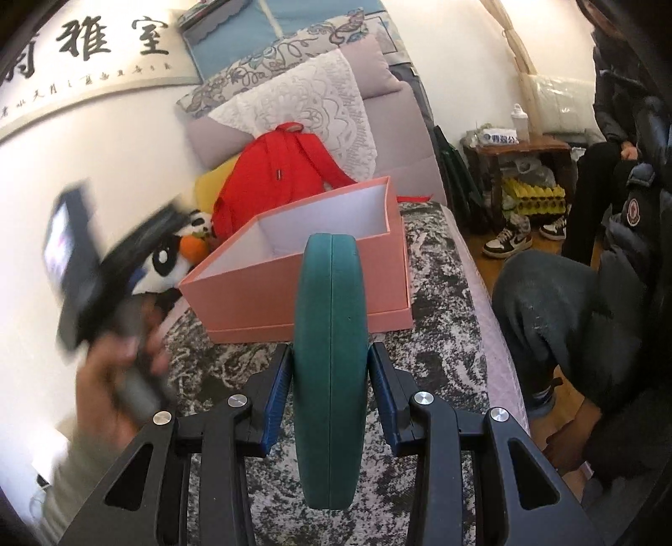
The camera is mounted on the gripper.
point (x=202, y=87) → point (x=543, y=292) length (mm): 1319
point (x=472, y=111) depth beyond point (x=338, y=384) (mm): 1033
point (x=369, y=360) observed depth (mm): 112
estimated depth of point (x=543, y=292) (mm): 261
